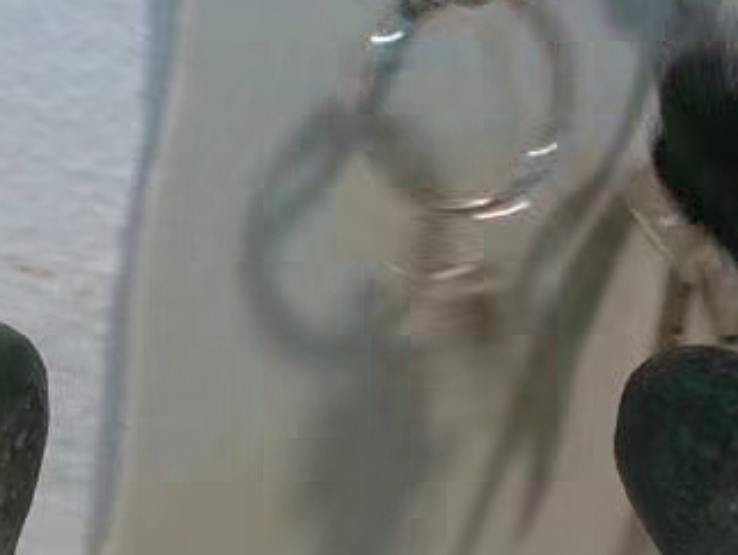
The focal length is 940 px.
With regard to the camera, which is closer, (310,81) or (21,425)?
(21,425)

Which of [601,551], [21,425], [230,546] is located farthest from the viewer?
[601,551]

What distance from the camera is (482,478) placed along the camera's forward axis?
0.21 m

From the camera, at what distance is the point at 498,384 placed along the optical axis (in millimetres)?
206

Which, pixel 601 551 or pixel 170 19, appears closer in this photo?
pixel 170 19

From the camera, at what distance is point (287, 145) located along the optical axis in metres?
0.17

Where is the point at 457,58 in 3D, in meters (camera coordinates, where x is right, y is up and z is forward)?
(0.016, 0.040, 0.177)

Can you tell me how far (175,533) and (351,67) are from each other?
0.09 meters

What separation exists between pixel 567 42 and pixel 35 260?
10.9 cm

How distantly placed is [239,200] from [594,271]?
0.279ft

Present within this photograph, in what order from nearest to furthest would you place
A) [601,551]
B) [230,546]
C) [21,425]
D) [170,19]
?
[21,425]
[170,19]
[230,546]
[601,551]

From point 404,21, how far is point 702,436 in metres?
0.10

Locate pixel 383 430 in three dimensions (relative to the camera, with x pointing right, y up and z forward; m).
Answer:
(0.003, -0.032, 0.195)

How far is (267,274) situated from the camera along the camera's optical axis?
0.563 ft

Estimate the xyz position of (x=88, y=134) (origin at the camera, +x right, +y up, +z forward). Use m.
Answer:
(-0.046, 0.023, 0.150)

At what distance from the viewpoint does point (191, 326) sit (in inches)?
6.59

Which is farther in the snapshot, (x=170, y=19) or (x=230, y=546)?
(x=230, y=546)

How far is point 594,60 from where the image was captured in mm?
192

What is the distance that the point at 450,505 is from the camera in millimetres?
211

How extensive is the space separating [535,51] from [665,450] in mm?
108

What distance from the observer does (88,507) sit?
0.17 metres

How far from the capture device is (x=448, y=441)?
20.5 centimetres

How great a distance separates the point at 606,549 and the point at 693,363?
15.7cm
